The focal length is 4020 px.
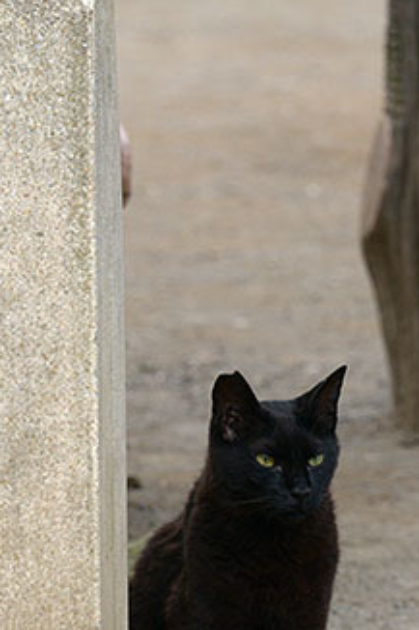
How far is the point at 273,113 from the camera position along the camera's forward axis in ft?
73.3

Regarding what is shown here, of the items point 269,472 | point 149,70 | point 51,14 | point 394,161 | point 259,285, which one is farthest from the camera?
point 149,70

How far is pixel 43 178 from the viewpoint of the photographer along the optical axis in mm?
5490

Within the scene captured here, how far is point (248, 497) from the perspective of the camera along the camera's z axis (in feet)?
22.8

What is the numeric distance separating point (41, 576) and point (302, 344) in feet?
30.6

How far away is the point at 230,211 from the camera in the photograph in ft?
62.5

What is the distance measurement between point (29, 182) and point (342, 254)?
1210 centimetres

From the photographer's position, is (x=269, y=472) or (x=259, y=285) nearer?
(x=269, y=472)

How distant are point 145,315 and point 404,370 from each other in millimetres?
3349

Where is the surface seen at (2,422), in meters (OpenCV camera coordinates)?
(-0.28, 0.15, 5.52)

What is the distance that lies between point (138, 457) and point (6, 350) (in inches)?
277

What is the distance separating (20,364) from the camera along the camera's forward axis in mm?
5517

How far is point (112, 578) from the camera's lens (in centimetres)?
594

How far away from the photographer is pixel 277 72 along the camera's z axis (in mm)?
24020

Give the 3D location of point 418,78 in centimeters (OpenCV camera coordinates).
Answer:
(63, -72, 1222)

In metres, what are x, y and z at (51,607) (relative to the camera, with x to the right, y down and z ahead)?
(-0.22, 0.41, 5.58)

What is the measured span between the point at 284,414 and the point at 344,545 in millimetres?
3839

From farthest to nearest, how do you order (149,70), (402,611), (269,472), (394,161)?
1. (149,70)
2. (394,161)
3. (402,611)
4. (269,472)

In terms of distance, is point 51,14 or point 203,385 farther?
point 203,385

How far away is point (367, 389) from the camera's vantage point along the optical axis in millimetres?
14083

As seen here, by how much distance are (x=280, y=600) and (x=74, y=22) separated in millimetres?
1664

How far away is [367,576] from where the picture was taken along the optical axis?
1057 cm

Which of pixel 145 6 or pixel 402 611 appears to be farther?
pixel 145 6
